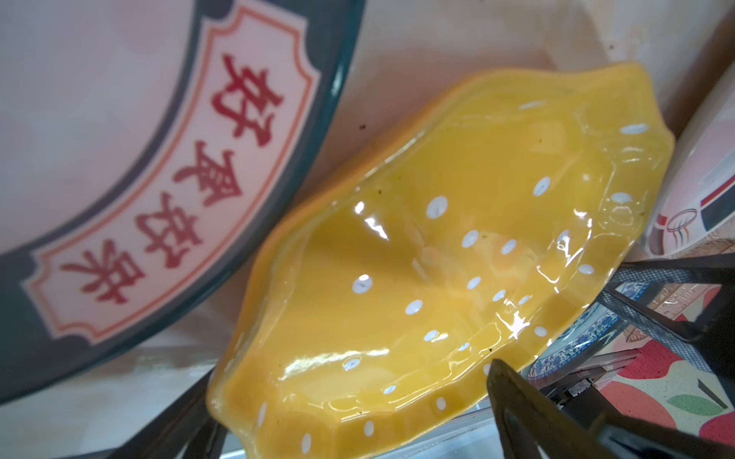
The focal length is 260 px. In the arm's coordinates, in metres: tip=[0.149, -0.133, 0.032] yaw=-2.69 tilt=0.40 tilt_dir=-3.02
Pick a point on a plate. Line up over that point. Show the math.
Plate: pixel (458, 258)
Spot straight below the gripper: (345, 336)
Error right in the picture ≈ 0.050 m
Error up in the picture ≈ 0.023 m
Picture right, in the arm's axes = (cos(yaw), sin(yaw)) = (cos(-2.69), sin(-2.69)) = (-0.900, -0.436)
Picture up, in the arm's axes = (-sin(yaw), cos(yaw)) = (0.436, -0.900)
Move = error right × picture right + error up × picture up = 0.050 × (-0.900, -0.436) + 0.023 × (0.436, -0.900) = (-0.035, -0.042) m
Target = tip + move = (0.149, -0.133) + (-0.035, -0.042) = (0.114, -0.175) m
Distance to move = √((-0.035)² + (-0.042)²) = 0.055 m
Lined up to begin with (within 0.02 m)? 0.055 ≥ 0.02, so no
